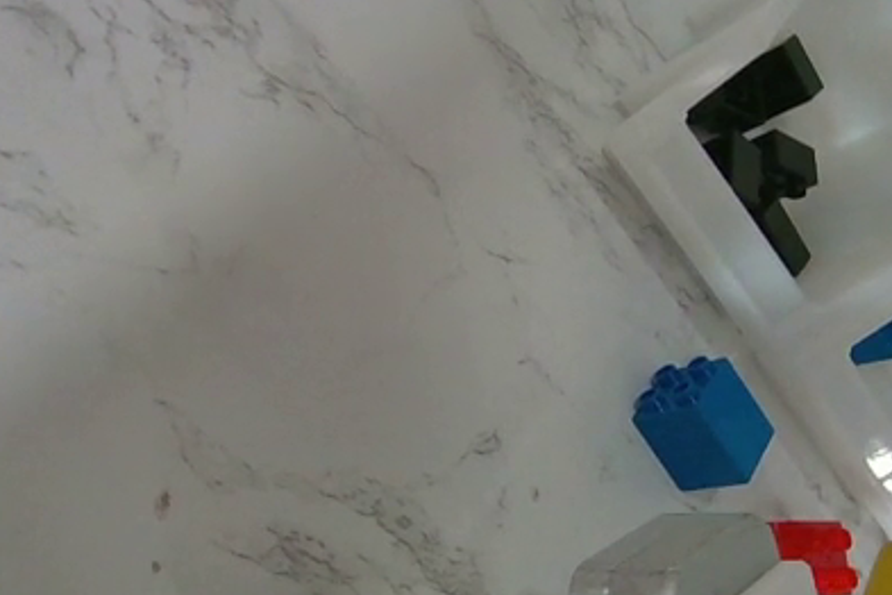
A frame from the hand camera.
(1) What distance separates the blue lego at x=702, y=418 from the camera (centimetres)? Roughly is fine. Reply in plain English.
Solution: 33 centimeters or so.
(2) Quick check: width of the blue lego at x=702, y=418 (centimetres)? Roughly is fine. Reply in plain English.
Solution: Just about 4 centimeters.
